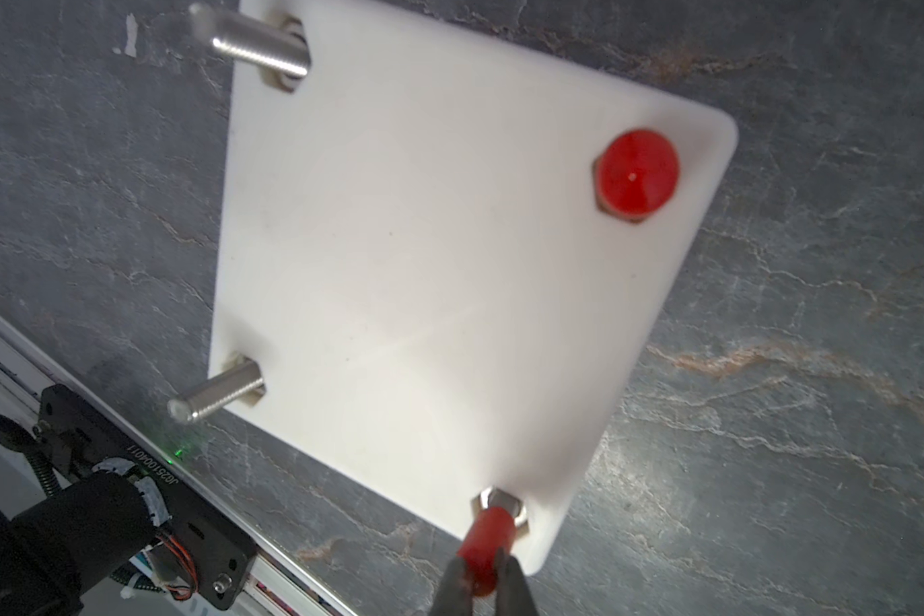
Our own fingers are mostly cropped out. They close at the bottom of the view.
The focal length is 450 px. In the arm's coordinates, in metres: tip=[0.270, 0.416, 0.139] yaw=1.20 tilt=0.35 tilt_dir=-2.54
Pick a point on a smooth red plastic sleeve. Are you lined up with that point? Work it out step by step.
Smooth red plastic sleeve: at (490, 531)
Where the gripper would land: (483, 581)
Error right in the image ~ 0.000 m
Error up in the image ~ 0.005 m
Image right, in the arm's axes = (cos(yaw), sin(yaw)) = (cos(1.20), sin(1.20)) = (0.362, 0.932)
Image up, in the arm's axes = (-sin(yaw), cos(yaw)) = (-0.932, 0.362)
Move = error right * image right + error up * image up = 0.000 * (0.362, 0.932) + 0.005 * (-0.932, 0.362) = (-0.005, 0.002) m
New position = tip + move = (0.270, 0.416) + (-0.005, 0.002) = (0.265, 0.418) m
Distance to move = sqrt((-0.005)**2 + 0.002**2) = 0.005 m
Lined up (within 0.02 m)? 0.005 < 0.02, so yes
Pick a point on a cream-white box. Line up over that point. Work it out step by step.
Cream-white box: at (424, 252)
Where the gripper would land: (483, 581)
Error right in the image ~ -0.019 m
Error up in the image ~ 0.062 m
Image right, in the arm's axes = (cos(yaw), sin(yaw)) = (cos(1.20), sin(1.20)) = (0.362, 0.932)
Image up, in the arm's axes = (-sin(yaw), cos(yaw)) = (-0.932, 0.362)
Move = error right * image right + error up * image up = -0.019 * (0.362, 0.932) + 0.062 * (-0.932, 0.362) = (-0.065, 0.005) m
New position = tip + move = (0.270, 0.416) + (-0.065, 0.005) = (0.205, 0.421) m
Distance to move = sqrt((-0.065)**2 + 0.005**2) = 0.065 m
Lined up before moving (within 0.02 m)? 0.065 >= 0.02, so no
